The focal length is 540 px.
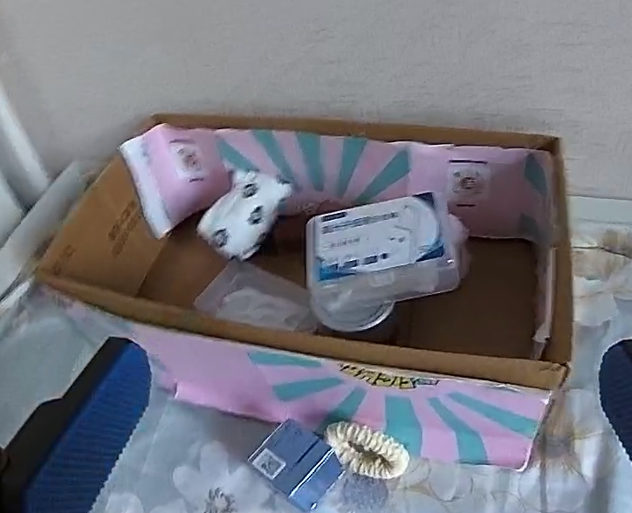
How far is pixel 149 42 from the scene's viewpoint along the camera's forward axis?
36.8 centimetres

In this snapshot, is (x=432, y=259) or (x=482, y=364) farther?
(x=432, y=259)

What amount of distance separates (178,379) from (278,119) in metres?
0.191

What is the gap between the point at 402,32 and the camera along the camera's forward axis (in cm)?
30.6

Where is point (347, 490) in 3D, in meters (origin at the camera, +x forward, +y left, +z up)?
(0.294, -0.016, -0.138)

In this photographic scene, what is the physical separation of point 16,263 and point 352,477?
1.159 feet

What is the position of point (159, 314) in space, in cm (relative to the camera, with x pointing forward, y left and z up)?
(27.9, 8.4, -3.2)

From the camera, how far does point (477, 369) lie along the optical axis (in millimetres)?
224

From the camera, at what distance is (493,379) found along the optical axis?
224 mm

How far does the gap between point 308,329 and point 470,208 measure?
140mm

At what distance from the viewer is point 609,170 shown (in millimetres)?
331

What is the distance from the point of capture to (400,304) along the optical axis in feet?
1.197

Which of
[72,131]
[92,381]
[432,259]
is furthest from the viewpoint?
[72,131]

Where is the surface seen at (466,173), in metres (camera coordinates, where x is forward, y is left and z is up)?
(0.343, -0.100, 0.054)

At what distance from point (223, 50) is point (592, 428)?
348 mm

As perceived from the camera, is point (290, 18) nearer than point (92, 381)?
No

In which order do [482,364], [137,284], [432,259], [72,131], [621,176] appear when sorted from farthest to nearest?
[72,131] > [137,284] > [621,176] > [432,259] > [482,364]

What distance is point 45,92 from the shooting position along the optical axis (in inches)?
17.27

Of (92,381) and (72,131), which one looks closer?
(92,381)

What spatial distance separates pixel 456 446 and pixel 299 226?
0.206 m

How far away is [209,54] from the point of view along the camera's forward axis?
14.25 inches

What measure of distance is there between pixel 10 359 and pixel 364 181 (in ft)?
1.078

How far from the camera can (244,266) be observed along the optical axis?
385 millimetres
